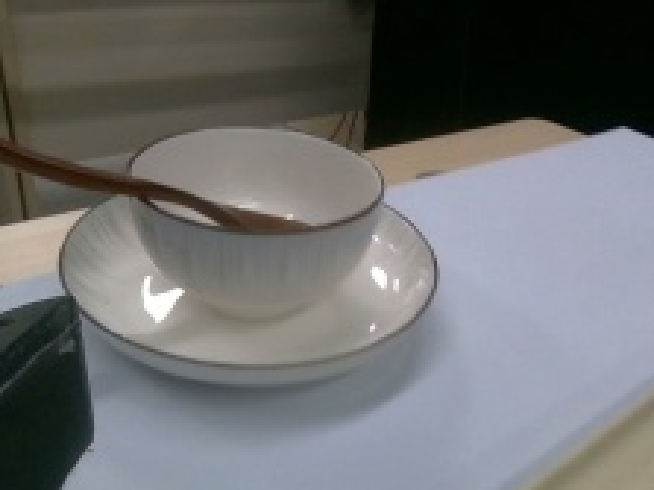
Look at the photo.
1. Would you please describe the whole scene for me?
A dark-rimmed white bowl rests on a matching dish, with a brown spoon leaning over the bowl's rim. They sit on a pale bluish-white sheet or board on top of a light wood-coloured table. A dark object shows at the lower left, and the background has a greyish panel and a very dark area.
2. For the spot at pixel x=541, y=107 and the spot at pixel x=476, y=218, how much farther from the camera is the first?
about 1.08 m
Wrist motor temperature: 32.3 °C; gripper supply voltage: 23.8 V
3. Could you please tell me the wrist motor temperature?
The wrist motor temperature is 32.3 °C.
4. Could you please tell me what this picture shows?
The picture shows a white bowl with a dark rim and a brown spoon in it, sitting on a matching dish on a pale surface.
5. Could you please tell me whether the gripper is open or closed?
I can't tell, as only a dark piece that may be part of the gripper is visible at the left edge.
